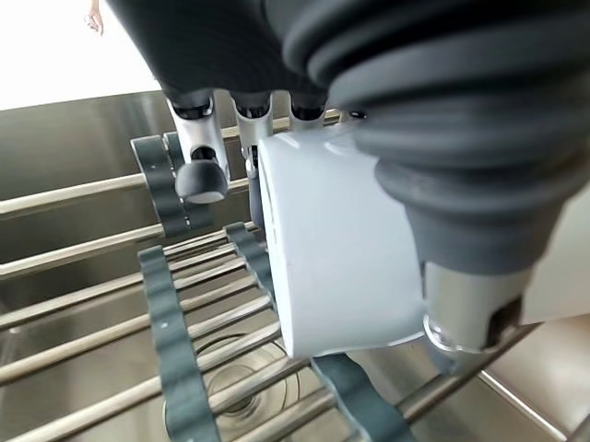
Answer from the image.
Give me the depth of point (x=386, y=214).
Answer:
0.08 m.
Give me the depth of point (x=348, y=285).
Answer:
0.08 m.
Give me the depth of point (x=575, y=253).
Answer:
0.08 m.
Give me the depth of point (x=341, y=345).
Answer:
0.09 m.
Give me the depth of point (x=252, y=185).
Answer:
0.14 m.
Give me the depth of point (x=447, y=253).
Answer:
0.07 m.
